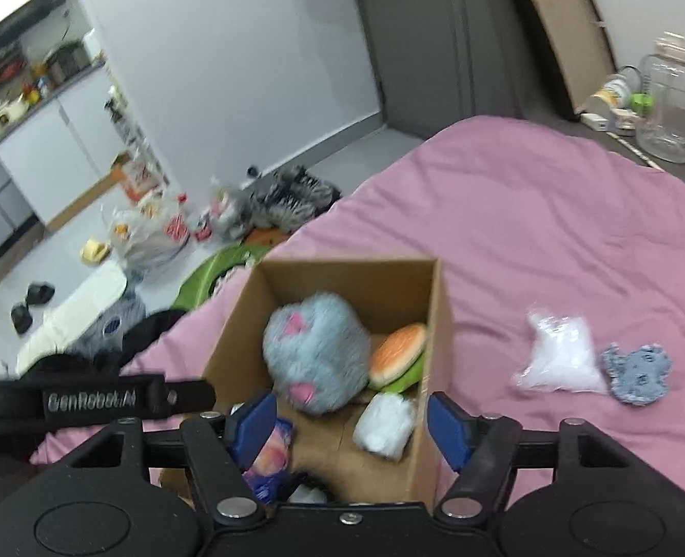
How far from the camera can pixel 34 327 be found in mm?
1399

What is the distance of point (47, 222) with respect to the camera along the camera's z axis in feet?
6.125

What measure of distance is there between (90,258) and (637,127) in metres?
1.926

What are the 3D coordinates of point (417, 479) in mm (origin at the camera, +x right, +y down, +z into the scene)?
(39, 103, 175)

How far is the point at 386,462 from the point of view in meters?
0.258

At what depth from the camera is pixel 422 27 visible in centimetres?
111.7

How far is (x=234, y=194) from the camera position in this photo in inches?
48.77

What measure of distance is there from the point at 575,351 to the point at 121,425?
0.301 metres

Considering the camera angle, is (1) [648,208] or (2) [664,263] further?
(1) [648,208]

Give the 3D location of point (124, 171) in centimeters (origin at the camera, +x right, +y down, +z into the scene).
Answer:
(-100.0, -50.8, 151.3)

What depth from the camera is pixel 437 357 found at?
8.95 inches

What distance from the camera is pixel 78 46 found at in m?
1.642

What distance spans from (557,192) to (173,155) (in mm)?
1182

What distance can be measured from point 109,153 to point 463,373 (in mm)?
2438

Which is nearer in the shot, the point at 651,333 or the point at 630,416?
the point at 630,416

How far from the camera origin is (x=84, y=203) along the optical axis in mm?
1970

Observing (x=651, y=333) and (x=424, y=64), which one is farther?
(x=424, y=64)

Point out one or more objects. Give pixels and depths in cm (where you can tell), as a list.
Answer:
- clear jug [671,106]
- cardboard box [437,326]: 23.3 cm
- clear plastic bag [561,357]
- burger plush [399,354]: 27.5 cm
- small blue-grey plush [640,367]: 22.9 cm
- grey plush mouse [317,349]: 26.7 cm
